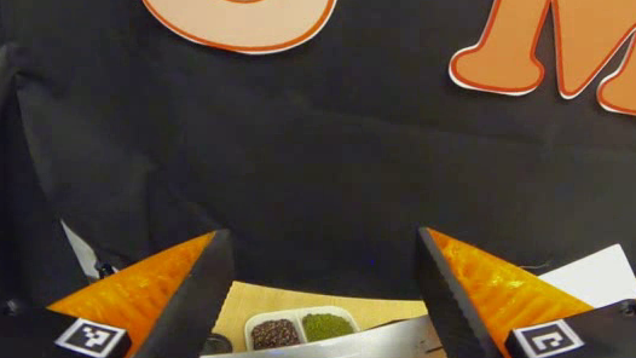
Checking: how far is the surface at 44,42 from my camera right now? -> 43.1 cm
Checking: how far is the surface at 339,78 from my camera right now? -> 40.1 cm
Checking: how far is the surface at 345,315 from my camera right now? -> 52.0 cm
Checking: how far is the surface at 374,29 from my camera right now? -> 35.7 cm
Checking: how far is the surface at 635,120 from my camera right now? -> 36.5 cm
